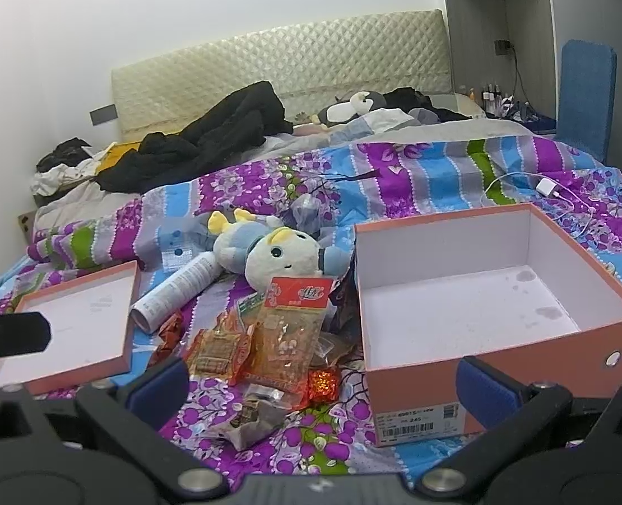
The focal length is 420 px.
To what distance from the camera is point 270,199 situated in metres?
0.912

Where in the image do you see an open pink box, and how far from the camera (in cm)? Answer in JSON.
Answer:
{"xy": [490, 318], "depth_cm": 57.0}

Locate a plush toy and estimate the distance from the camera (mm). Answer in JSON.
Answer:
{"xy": [271, 251], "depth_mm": 682}

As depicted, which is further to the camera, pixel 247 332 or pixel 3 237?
pixel 3 237

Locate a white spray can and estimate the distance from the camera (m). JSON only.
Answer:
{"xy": [176, 290], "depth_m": 0.721}

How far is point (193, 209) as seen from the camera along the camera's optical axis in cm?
95.5

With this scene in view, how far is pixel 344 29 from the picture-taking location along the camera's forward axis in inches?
77.12

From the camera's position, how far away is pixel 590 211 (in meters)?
0.774

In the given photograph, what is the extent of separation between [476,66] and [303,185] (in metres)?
1.748

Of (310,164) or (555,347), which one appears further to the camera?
(310,164)

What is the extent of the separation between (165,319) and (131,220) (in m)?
0.360

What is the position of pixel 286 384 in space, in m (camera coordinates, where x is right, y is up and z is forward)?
(-0.032, -0.164, 0.502)

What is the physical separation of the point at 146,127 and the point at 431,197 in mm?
1730

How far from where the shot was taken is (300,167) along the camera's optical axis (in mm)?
1006

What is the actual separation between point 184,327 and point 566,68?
2013 millimetres

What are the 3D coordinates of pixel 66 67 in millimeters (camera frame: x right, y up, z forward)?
(-1434, 1088, 1959)

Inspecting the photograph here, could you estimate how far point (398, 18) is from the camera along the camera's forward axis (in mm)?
1941

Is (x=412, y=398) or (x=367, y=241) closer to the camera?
(x=412, y=398)

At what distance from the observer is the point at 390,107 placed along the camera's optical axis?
1.718 metres

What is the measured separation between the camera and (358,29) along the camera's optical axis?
195.8cm
